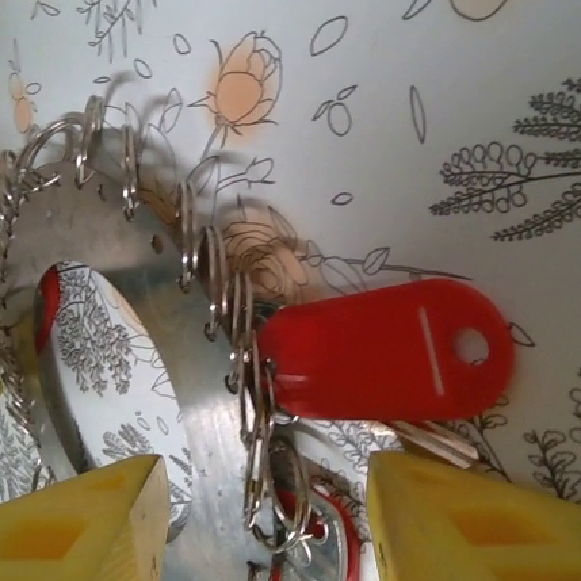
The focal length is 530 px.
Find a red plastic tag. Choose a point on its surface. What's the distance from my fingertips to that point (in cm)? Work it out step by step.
Where the fingertips would meet: pixel (268, 476), depth ≈ 9.3 cm
Red plastic tag: pixel (367, 350), depth ≈ 8.8 cm
Ahead = object depth − fingertip depth = 8.8 − 9.3 = -0.5 cm
Right of the fingertips ≈ 1.6 cm
Down from the fingertips ≈ -2.3 cm
Straight-line distance = √(ahead² + right² + down²) = √((-0.5)² + 1.6² + (-2.3)²) = 2.8 cm
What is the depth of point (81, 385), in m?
0.180
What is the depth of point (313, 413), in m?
0.097
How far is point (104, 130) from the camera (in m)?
0.142
